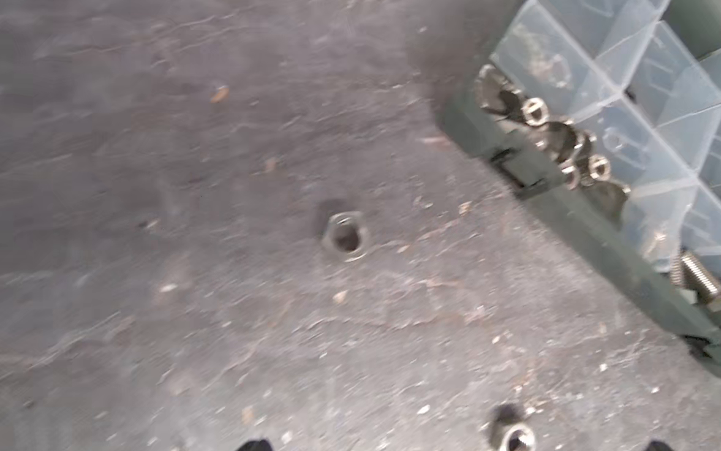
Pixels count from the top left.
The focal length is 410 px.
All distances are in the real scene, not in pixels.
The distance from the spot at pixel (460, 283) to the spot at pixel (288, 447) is 4.7 inches.
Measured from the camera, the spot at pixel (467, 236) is 9.6 inches away.
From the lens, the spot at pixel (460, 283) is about 9.4 inches away.
